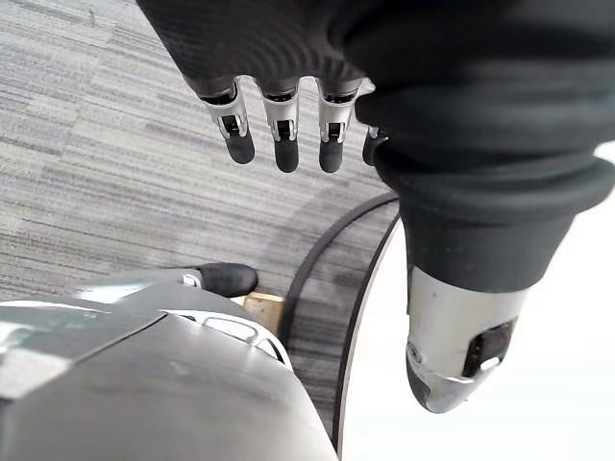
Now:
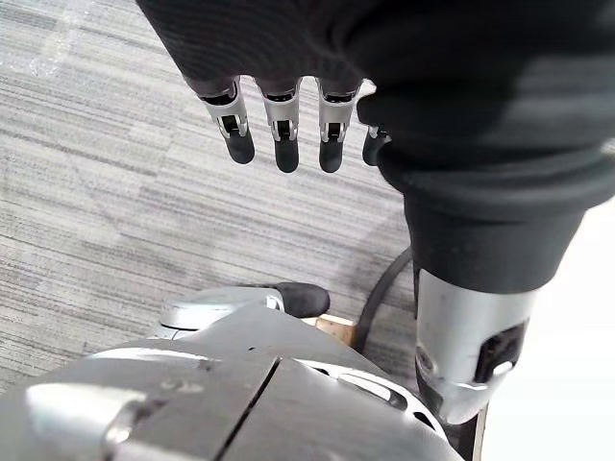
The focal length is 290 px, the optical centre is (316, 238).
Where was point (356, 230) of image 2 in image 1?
[284, 209]
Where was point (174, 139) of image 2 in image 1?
[80, 114]
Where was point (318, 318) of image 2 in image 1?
[247, 296]
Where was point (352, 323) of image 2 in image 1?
[280, 298]
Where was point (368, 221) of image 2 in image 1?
[296, 199]
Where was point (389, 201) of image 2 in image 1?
[316, 180]
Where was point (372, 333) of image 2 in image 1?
[299, 307]
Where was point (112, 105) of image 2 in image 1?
[8, 76]
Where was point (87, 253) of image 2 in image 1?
out of view
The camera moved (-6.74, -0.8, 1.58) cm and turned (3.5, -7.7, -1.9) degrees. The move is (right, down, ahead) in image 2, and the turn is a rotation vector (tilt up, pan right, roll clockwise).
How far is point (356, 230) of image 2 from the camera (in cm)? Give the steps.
In image 1: (284, 209)
Lens distortion: small
Without the rotation = (284, 209) rotated by (-3.5, 7.7, 1.9) degrees = (324, 227)
Disparity in x = 324 - 356 = -32 px
Pixels from centre = 324 - 316 = 8 px
Depth = (focal length * move right - pixels from centre * move ahead) / disparity = (290 * (-6.74) - 8 * 1.58) / (-32) = (-1954.6 - 12.64) / (-32) = -1967.24 / (-32) = 61.5 cm
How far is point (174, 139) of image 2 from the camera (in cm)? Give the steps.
In image 1: (80, 114)
Lens distortion: small
Without the rotation = (80, 114) rotated by (-3.5, 7.7, 1.9) degrees = (146, 138)
Disparity in x = 146 - 174 = -28 px
Pixels from centre = 146 - 316 = -170 px
Depth = (focal length * move right - pixels from centre * move ahead) / disparity = (290 * (-6.74) - (-170) * 1.58) / (-28) = (-1954.6 - (-268.6)) / (-28) = -1686 / (-28) = 60.2 cm
